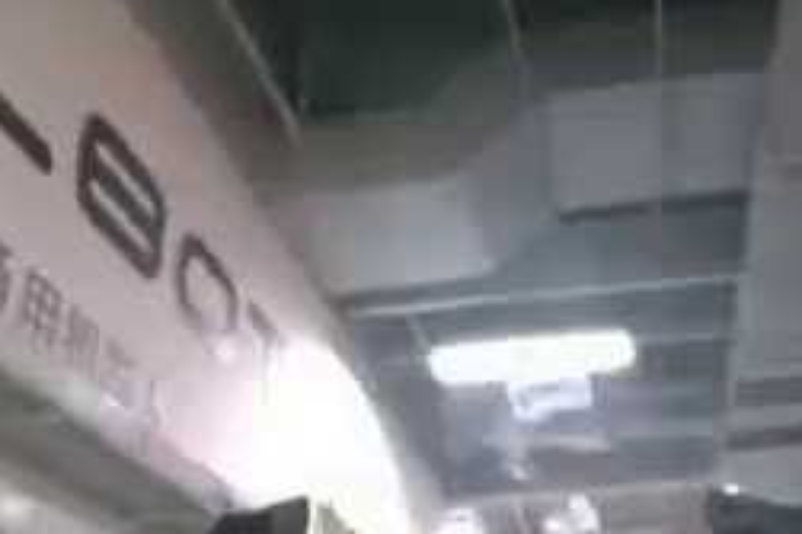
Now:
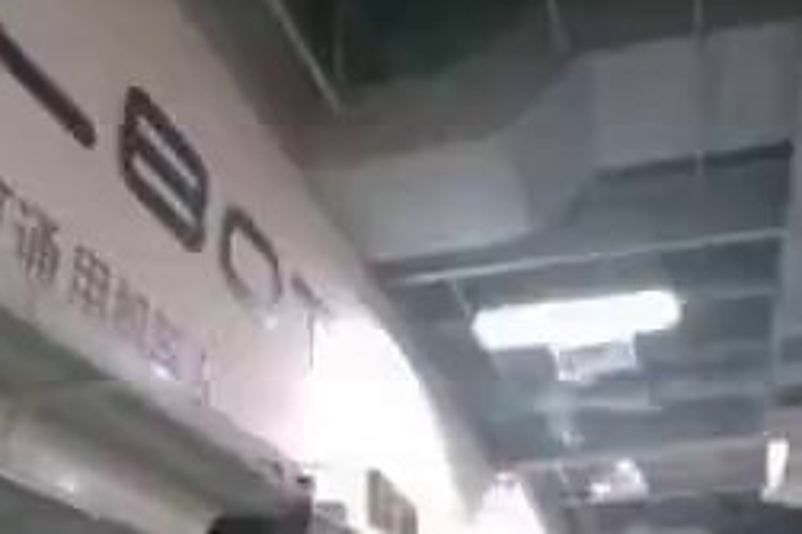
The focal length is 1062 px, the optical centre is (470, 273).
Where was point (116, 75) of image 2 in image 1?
[77, 101]
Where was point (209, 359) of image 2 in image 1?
[160, 388]
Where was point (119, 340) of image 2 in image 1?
[68, 368]
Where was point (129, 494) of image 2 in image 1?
[71, 524]
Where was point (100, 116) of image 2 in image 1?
[58, 142]
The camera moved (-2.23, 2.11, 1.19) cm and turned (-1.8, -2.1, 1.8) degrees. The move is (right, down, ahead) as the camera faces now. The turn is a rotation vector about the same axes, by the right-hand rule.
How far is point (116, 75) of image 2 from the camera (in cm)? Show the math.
Match in image 1: (77, 101)
Lens distortion: small
Without the rotation = (77, 101) rotated by (1.8, 2.1, -1.8) degrees = (113, 81)
Shift in y = 81 - 75 = 6 px, too small to triangulate
Estimated depth ≈ 364.8 cm
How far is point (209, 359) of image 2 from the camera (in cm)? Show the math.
Match in image 1: (160, 388)
Lens distortion: small
Without the rotation = (160, 388) rotated by (1.8, 2.1, -1.8) degrees = (206, 362)
Shift in x = 206 - 209 = -3 px, too small to triangulate
Estimated depth ≈ 409.2 cm
